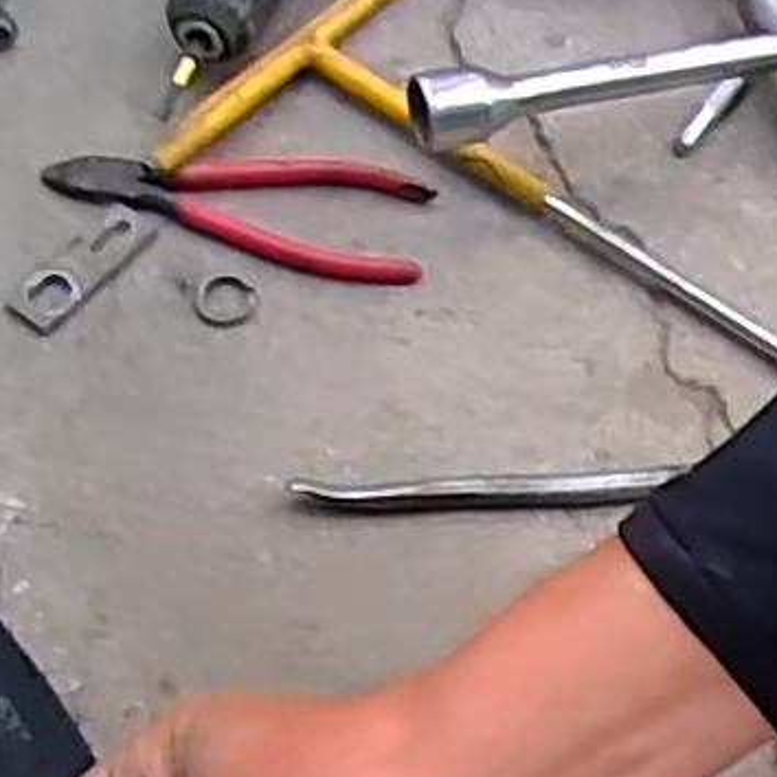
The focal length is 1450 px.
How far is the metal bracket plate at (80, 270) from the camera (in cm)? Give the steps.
Edges: (21, 324), (140, 212)
Actual size across the line of sight ≈ 6.2 cm
Size in the image = sqrt((140 - 21)^2 + (324 - 212)^2) = 163 px
Distance from the camera = focal length * actual size / size in the image = 1450 * 6.2 / 163 = 55.2 cm
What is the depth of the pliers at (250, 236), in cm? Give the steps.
Edges: (42, 173), (435, 195)
Actual size across the line of sight ≈ 15.3 cm
Size in the image = sqrt((435 - 42)^2 + (195 - 173)^2) = 394 px
Distance from the camera = focal length * actual size / size in the image = 1450 * 15.3 / 394 = 56.3 cm
